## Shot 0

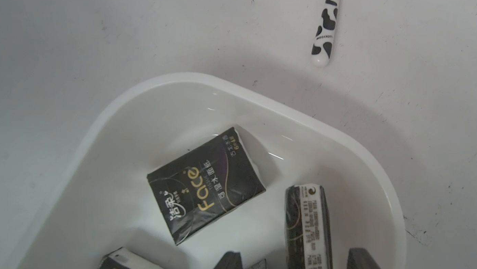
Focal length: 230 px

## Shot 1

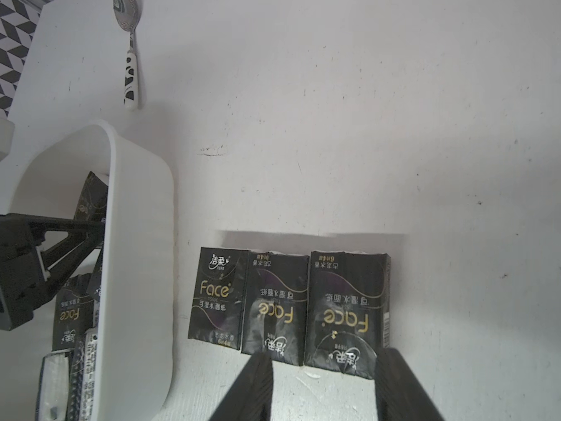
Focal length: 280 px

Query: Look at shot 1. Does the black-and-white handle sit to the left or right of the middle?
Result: left
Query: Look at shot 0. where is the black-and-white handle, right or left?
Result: right
